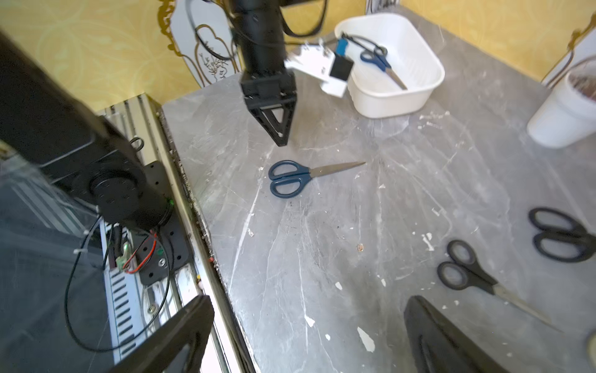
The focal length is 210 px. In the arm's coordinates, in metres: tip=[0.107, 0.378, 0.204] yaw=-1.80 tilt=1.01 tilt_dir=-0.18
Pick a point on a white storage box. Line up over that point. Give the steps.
White storage box: pixel (379, 99)
Where the gripper would land: (317, 316)
Offset right in the picture ~ 0.122 m
Offset up in the picture ~ 0.310 m
Picture right, in the arm's axes = (cos(yaw), sin(yaw)) = (cos(-1.80), sin(-1.80)) = (-0.227, -0.974)
Picture up, in the arm's axes = (-sin(yaw), cos(yaw)) = (0.974, -0.227)
Move = offset right * picture right + offset up * picture up = 0.122 * (-0.227, -0.974) + 0.310 * (0.974, -0.227) = (0.274, -0.189) m
Target = tip + move = (0.107, 0.378) + (0.274, -0.189) = (0.381, 0.189) m
Distance to move = sqrt(0.274**2 + (-0.189)**2) = 0.333 m
Lined up before moving (within 0.02 m)? 0.333 >= 0.02, so no
